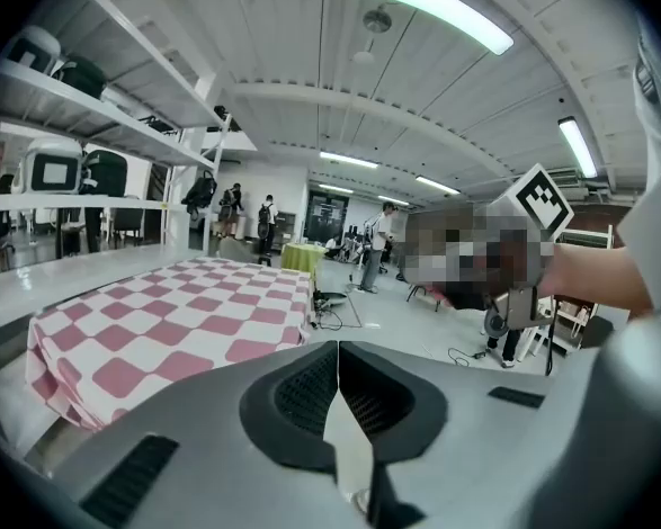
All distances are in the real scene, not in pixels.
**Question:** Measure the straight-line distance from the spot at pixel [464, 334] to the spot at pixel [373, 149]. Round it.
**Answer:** Straight-line distance, the spot at pixel [464, 334] to the spot at pixel [373, 149]: 3.8m.

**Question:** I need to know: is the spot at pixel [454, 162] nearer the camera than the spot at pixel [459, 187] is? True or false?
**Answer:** true

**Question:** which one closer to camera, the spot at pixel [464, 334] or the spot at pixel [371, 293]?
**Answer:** For the spot at pixel [464, 334] versus the spot at pixel [371, 293], closer to the camera is the spot at pixel [464, 334].

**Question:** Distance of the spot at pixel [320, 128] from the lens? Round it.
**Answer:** Seen from the camera, the spot at pixel [320, 128] lies at a depth of 2.7m.

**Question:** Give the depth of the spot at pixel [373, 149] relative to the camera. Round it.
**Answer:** Seen from the camera, the spot at pixel [373, 149] lies at a depth of 3.1m.

